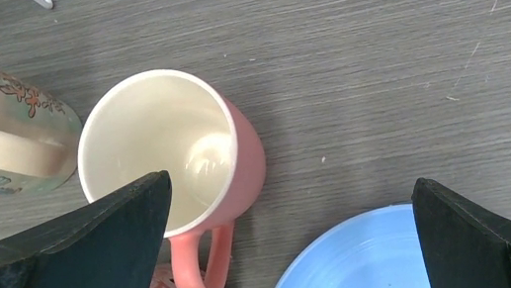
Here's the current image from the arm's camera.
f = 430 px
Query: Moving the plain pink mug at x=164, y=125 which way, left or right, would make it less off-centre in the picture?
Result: Right
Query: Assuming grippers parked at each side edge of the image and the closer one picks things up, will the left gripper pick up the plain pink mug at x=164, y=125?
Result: Yes
